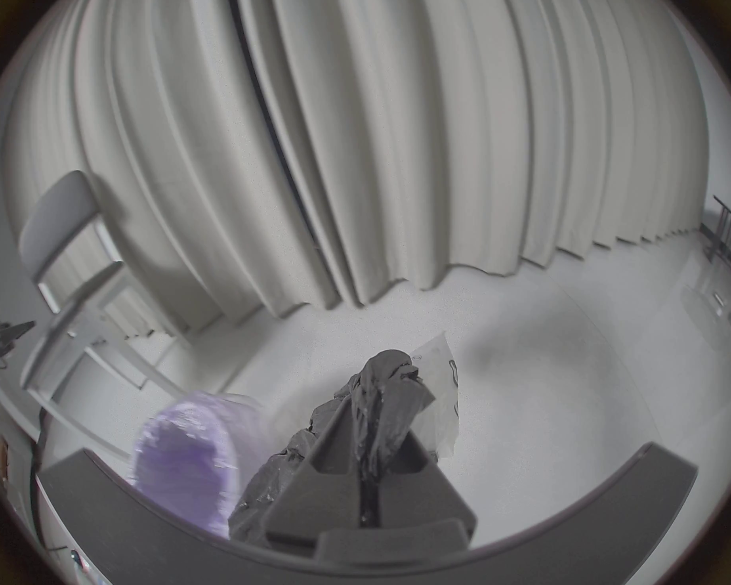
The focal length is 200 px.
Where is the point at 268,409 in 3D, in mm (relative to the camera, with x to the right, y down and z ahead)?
(-238, 290, 436)

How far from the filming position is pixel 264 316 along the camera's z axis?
0.722 metres

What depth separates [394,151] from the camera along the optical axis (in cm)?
40.6

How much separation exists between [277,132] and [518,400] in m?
0.731

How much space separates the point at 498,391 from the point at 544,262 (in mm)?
475

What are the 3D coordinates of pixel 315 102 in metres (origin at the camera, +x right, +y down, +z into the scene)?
(-0.099, -0.375, 0.304)

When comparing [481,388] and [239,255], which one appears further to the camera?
[239,255]

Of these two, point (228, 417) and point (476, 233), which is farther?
point (476, 233)

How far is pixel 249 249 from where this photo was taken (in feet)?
1.710

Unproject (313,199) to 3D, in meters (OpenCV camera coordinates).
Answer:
(-0.112, -0.202, 0.411)

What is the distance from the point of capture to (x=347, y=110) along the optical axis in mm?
343

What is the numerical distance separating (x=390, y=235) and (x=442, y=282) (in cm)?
23.9

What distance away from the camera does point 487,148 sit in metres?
0.384

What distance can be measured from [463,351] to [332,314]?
1.325 feet

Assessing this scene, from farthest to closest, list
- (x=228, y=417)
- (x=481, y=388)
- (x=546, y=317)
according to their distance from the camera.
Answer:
(x=546, y=317) > (x=481, y=388) > (x=228, y=417)

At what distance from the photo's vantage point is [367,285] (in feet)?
1.922

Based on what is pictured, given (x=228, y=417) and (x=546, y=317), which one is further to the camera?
(x=546, y=317)

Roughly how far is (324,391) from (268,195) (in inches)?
18.99

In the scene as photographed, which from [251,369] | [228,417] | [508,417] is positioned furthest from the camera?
[251,369]

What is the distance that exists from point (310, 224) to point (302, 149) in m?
0.195

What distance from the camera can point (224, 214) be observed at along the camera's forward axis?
1.451ft

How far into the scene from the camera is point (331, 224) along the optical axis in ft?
1.527

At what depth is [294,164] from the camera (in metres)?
0.361
